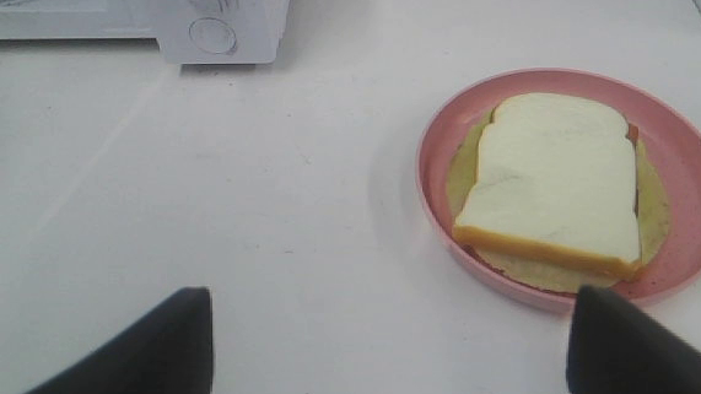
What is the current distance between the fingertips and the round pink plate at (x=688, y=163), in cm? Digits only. 39.0
